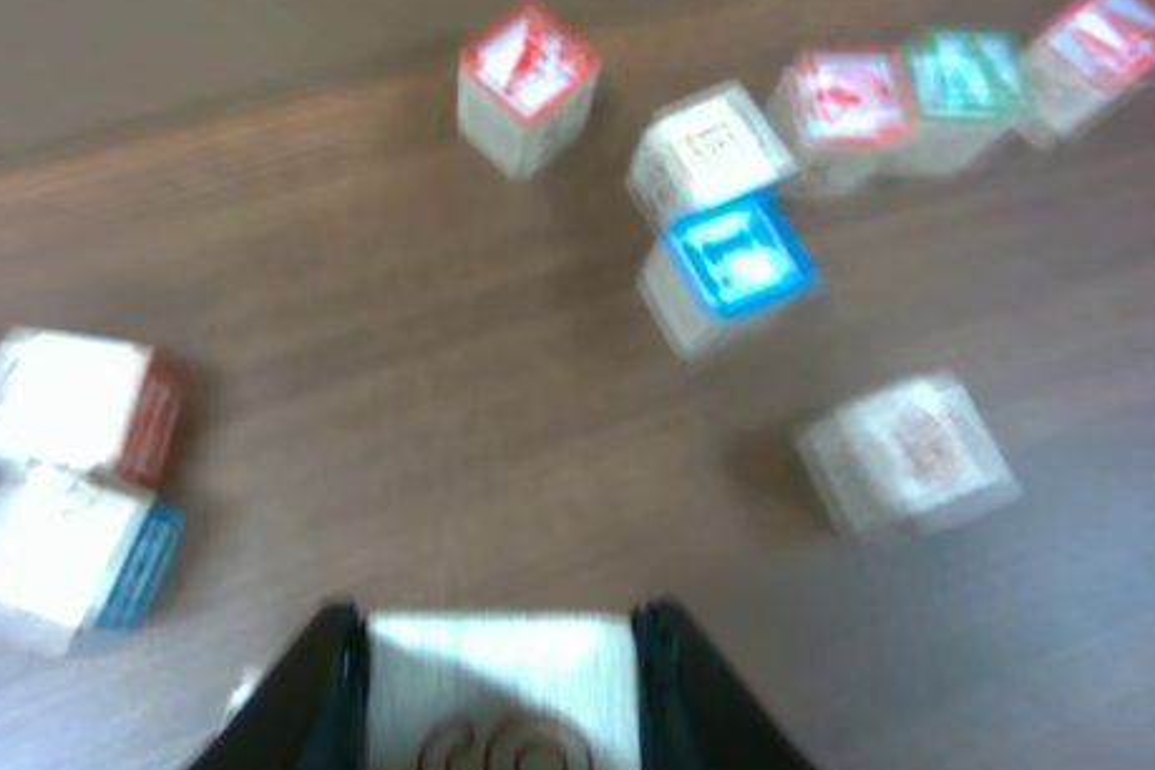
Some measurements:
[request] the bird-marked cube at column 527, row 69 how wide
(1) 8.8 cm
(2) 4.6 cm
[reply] 2
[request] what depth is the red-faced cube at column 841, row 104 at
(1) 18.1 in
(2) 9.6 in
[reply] 2
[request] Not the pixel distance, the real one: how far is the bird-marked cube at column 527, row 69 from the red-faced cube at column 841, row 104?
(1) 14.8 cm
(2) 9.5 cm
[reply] 2
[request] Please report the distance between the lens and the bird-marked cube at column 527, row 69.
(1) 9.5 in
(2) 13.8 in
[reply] 1
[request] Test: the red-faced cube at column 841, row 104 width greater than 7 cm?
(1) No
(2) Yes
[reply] 1
